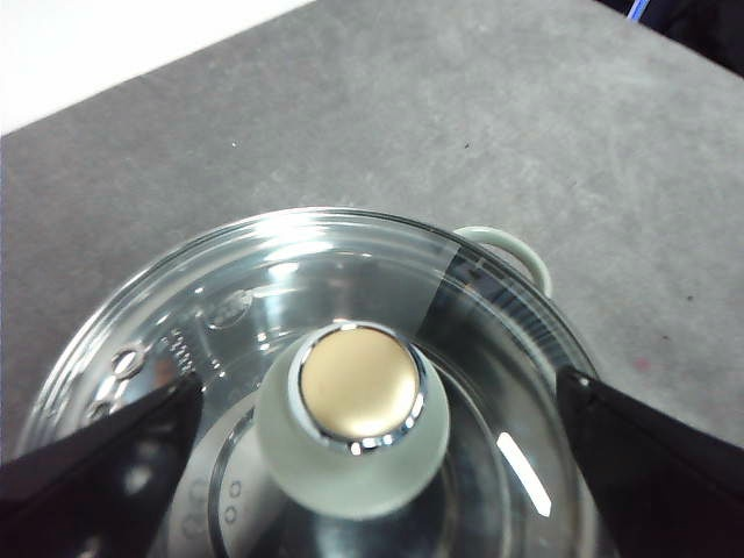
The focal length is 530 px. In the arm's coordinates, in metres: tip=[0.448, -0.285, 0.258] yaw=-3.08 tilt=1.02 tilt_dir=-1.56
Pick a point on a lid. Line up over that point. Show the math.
Lid: pixel (336, 384)
Where the gripper would land: (370, 445)
Error right in the picture ≈ -0.012 m
Error up in the picture ≈ 0.020 m
Picture right, in the arm's axes = (cos(yaw), sin(yaw)) = (cos(-3.08), sin(-3.08)) = (-0.998, -0.062)
Picture up, in the arm's axes = (-sin(yaw), cos(yaw)) = (0.062, -0.998)
Move = error right × picture right + error up × picture up = -0.012 × (-0.998, -0.062) + 0.020 × (0.062, -0.998) = (0.013, -0.019) m
New position = tip + move = (0.448, -0.285) + (0.013, -0.019) = (0.461, -0.304) m
Length of the move = √(0.013² + (-0.019)²) = 0.023 m
Lined up already (within 0.02 m)? 0.023 ≥ 0.02, so no
